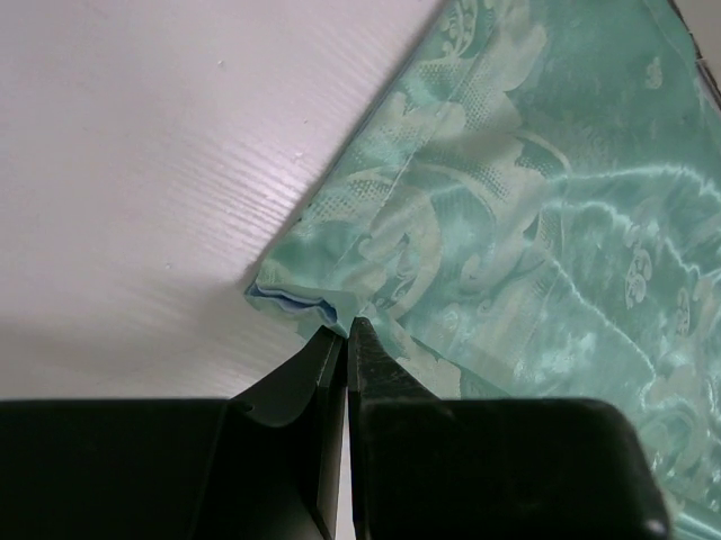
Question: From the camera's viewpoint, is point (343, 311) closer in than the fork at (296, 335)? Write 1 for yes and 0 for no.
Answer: There isn't a fork in this view.

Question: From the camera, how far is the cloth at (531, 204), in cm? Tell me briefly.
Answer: It's roughly 24.2 cm from the lens.

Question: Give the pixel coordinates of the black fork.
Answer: I can't see the black fork here.

